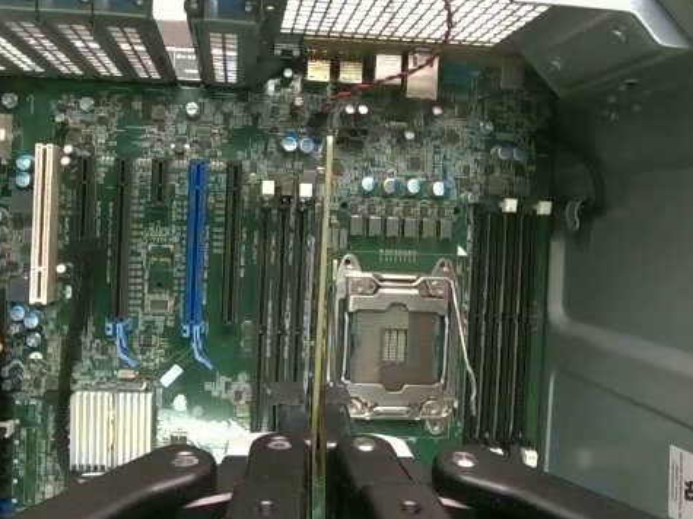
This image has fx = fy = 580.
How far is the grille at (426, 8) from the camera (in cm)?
25.0
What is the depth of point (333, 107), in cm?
33.0
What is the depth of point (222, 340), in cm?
32.8
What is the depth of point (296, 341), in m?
0.328
